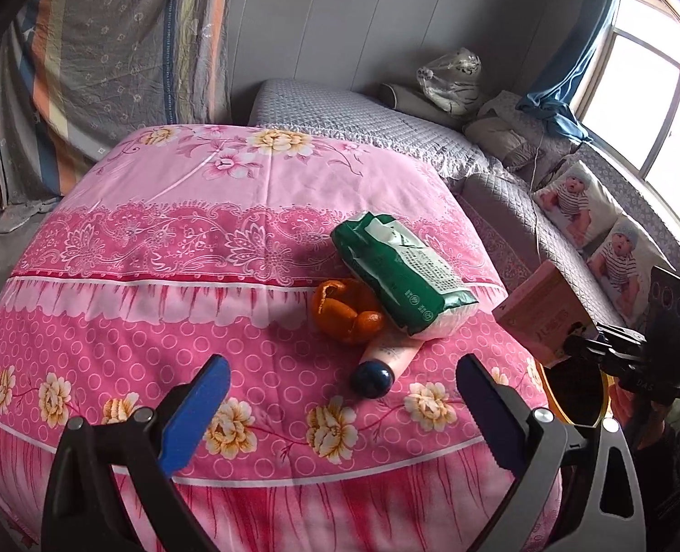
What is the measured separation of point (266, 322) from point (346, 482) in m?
0.152

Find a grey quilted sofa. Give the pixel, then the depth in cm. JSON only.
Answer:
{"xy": [381, 117], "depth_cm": 124.8}

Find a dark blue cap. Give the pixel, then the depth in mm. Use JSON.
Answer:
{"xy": [381, 367], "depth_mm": 209}

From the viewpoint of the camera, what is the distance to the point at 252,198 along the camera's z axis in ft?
1.157

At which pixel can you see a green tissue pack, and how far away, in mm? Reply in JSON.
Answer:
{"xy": [404, 276], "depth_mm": 245}

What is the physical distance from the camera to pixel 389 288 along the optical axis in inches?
9.70

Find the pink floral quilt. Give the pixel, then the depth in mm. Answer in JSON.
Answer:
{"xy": [163, 263], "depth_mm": 255}

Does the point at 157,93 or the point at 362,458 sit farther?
the point at 157,93

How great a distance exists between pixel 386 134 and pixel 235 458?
1.161 m

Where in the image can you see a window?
(655, 90)

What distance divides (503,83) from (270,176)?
89.43 inches

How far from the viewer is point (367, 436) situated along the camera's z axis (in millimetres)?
194

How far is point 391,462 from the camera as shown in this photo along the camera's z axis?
17.9 centimetres

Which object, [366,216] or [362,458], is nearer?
[362,458]

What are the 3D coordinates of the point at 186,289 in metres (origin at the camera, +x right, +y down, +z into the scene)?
(-0.149, 0.013, 0.242)

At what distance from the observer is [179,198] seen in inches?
12.63

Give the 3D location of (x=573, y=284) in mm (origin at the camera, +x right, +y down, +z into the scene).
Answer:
(774, 27, 690)

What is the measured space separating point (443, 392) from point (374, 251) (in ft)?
0.501

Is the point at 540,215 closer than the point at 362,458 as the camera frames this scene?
No

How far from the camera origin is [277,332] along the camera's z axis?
0.240 m

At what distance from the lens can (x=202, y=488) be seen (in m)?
0.135

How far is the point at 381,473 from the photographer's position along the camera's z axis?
0.171 meters

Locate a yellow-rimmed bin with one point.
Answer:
(573, 399)
